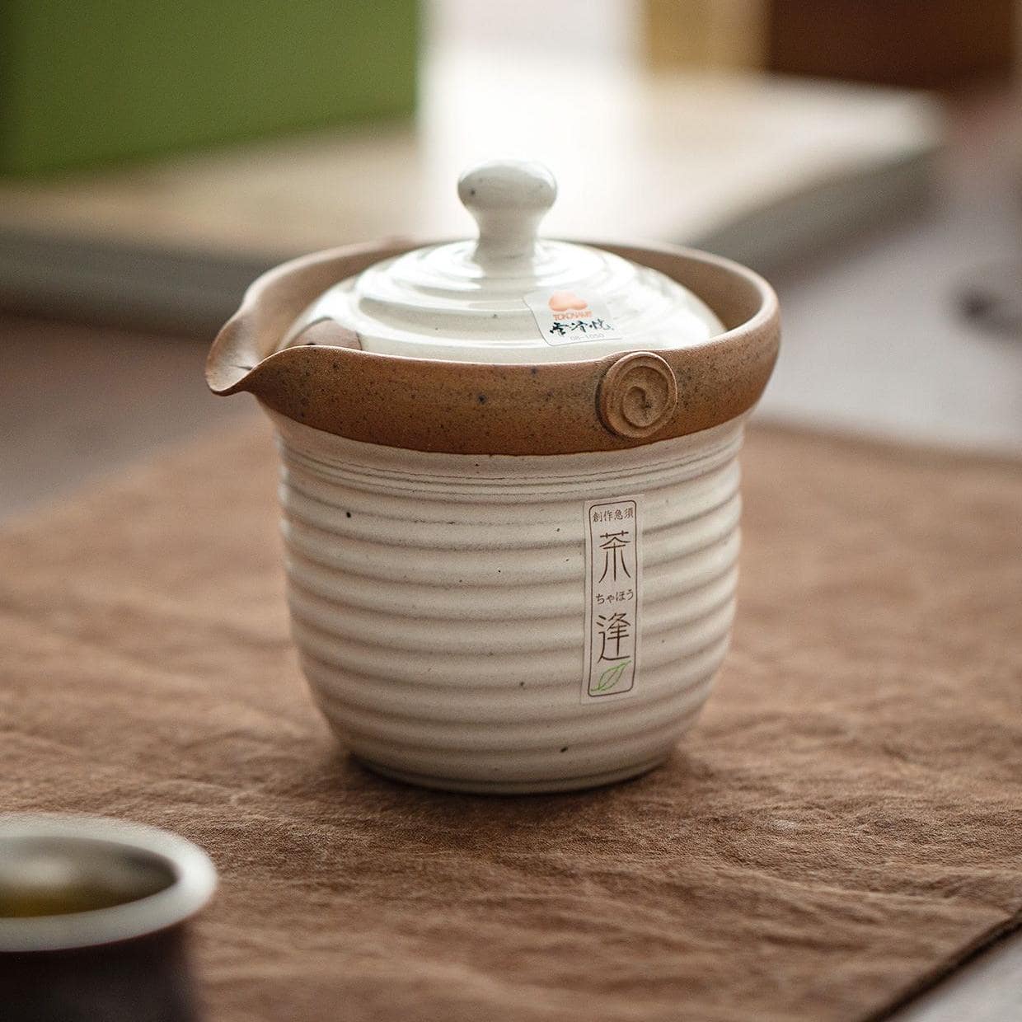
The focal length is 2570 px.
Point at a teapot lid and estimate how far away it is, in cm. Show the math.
Location: (505, 289)
Edge pixels: (293, 323), (692, 293)
Span in the image = √((692 - 293)² + (323 - 293)²) = 400 px
True span ≈ 7.3 cm
Depth = focal length × true span / span in the image = 2570 × 7.3 / 400 = 46.9 cm
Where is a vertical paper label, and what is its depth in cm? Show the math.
Location: (612, 597)
Edge pixels: (608, 697), (618, 499)
Span in the image = √((618 - 608)² + (697 - 499)²) = 198 px
True span ≈ 3.6 cm
Depth = focal length × true span / span in the image = 2570 × 3.6 / 198 = 46.7 cm
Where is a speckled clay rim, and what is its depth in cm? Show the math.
Location: (496, 390)
Edge pixels: (205, 373), (770, 369)
Span in the image = √((770 - 205)² + (373 - 369)²) = 565 px
True span ≈ 9.9 cm
Depth = focal length × true span / span in the image = 2570 × 9.9 / 565 = 45.0 cm
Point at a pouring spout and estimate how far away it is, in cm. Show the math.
Location: (277, 316)
Edge pixels: (208, 383), (410, 242)
Span in the image = √((410 - 208)² + (383 - 242)²) = 246 px
True span ≈ 4.7 cm
Depth = focal length × true span / span in the image = 2570 × 4.7 / 246 = 49.1 cm
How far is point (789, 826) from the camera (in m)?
0.481
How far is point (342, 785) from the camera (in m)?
0.495
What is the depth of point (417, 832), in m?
0.474
